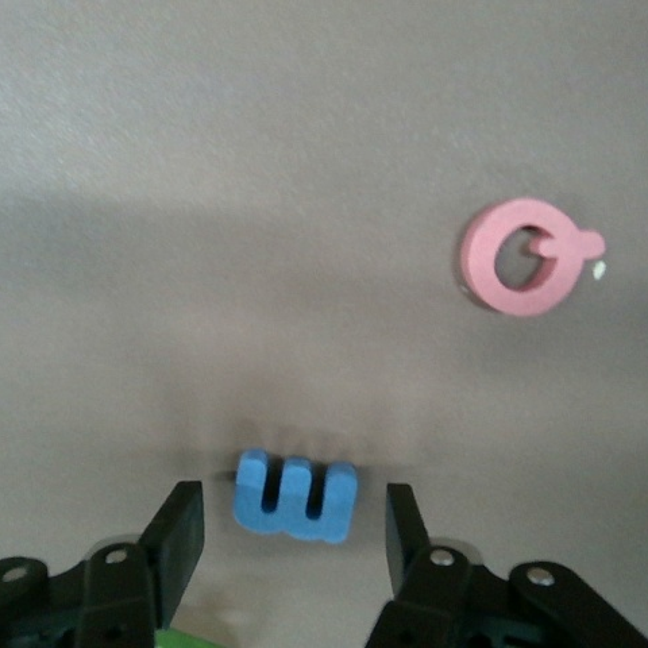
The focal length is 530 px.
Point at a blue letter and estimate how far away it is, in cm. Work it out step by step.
Position in the image: (292, 494)
Opposite edges: (289, 533), (300, 460)
Apparent size = sqrt((300 - 289)^2 + (533 - 460)^2) = 74 px
Actual size ≈ 2.2 cm
Distance = focal length * actual size / apparent size = 530 * 2.2 / 74 = 15.8 cm
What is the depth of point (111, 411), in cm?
15.6
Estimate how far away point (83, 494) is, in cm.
16.1
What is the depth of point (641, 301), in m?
0.155
